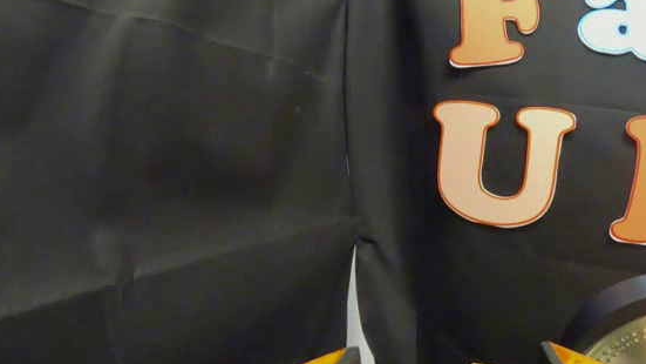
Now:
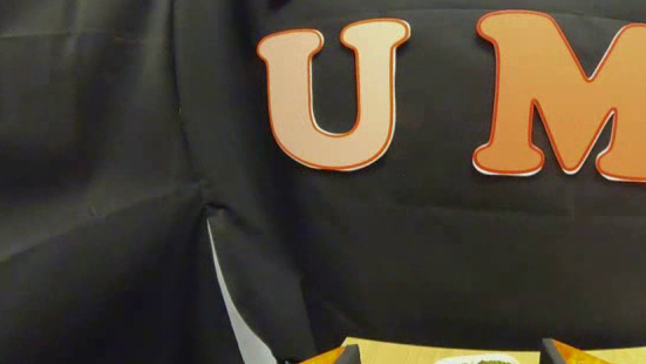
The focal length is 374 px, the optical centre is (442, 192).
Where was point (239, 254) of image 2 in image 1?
[376, 284]
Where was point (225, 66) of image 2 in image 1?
[387, 111]
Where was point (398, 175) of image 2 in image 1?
[543, 234]
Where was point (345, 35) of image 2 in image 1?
[520, 116]
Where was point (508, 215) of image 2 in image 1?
[627, 273]
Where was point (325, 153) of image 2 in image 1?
[487, 210]
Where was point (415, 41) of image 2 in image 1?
[577, 131]
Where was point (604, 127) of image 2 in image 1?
out of view
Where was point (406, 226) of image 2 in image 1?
[546, 275]
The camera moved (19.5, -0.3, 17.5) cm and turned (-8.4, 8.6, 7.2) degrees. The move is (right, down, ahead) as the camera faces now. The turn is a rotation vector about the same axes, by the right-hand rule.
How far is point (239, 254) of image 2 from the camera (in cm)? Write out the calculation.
In image 1: (376, 284)
Lens distortion: too large to triangulate
Estimated depth ~ 81.8 cm
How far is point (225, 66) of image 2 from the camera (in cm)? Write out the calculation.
In image 1: (387, 111)
Lens distortion: too large to triangulate
Estimated depth ~ 69.3 cm
